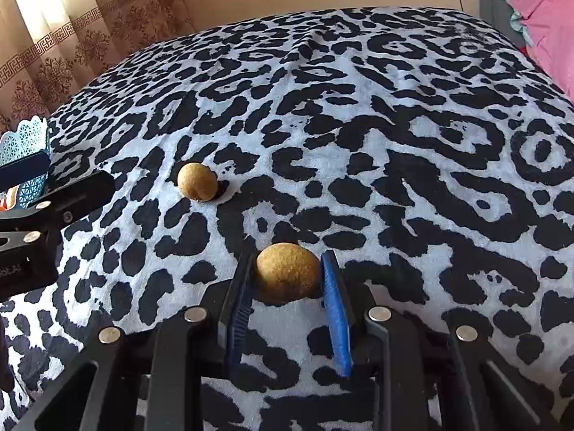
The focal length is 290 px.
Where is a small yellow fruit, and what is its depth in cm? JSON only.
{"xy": [197, 181], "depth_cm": 18.7}
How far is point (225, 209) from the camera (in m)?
0.192
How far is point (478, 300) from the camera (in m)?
0.116
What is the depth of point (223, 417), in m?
0.105
